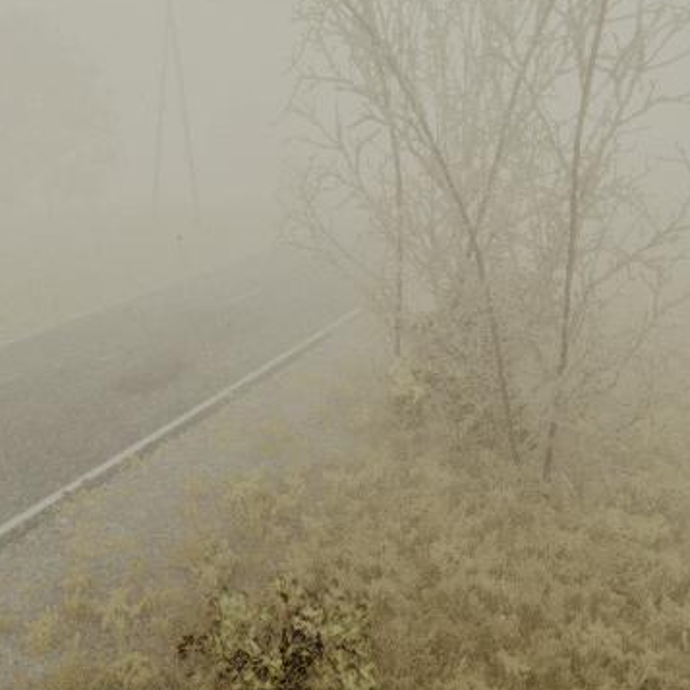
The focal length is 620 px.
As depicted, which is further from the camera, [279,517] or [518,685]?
[279,517]

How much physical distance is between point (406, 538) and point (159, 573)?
360cm

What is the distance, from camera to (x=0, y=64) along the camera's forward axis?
1155 inches

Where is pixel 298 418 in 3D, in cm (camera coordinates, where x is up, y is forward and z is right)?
(-151, 1267, -102)

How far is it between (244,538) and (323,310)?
10.1 m

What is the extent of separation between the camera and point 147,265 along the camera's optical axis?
77.5 feet

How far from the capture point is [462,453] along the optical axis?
1137 cm

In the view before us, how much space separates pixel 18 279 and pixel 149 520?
15.8 m

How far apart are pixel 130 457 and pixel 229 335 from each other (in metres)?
6.12

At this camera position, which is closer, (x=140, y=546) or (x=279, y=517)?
(x=140, y=546)

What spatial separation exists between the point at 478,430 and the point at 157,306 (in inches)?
429

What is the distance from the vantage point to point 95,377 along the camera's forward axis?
1366cm

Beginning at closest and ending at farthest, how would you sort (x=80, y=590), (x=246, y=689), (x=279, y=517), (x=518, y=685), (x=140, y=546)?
(x=246, y=689) < (x=518, y=685) < (x=80, y=590) < (x=140, y=546) < (x=279, y=517)

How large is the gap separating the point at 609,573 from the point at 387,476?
3534mm

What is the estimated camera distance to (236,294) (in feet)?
64.5

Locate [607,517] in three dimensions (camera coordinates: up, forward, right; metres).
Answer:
(-2.45, 9.41, 3.65)

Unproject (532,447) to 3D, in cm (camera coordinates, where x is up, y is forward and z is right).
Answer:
(-175, 1107, 309)

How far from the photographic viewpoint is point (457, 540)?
358 inches

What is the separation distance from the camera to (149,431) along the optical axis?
38.3 ft

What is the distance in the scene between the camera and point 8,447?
1079cm

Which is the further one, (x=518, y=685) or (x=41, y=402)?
(x=41, y=402)

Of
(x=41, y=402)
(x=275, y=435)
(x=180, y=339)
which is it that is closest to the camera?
(x=275, y=435)
